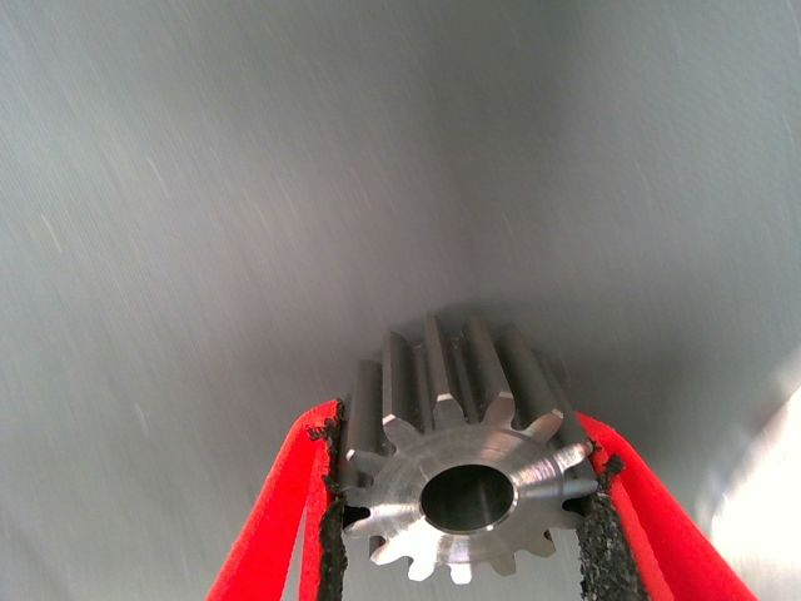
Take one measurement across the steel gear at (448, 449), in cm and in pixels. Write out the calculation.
Real size ~ 3.8 cm
Edges: (344, 447), (589, 454)
Apparent size = sqrt((589 - 344)**2 + (454 - 447)**2) = 245 px
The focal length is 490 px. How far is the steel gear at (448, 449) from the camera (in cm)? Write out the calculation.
Distance from the camera = focal length * real size / apparent size = 490 * 3.8 / 245 = 7.6 cm
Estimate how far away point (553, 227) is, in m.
0.086
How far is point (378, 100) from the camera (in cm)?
7.5
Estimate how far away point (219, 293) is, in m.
0.088
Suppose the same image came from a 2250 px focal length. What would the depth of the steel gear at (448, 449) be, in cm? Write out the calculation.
Distance from the camera = focal length * real size / apparent size = 2250 * 3.8 / 245 = 34.9 cm
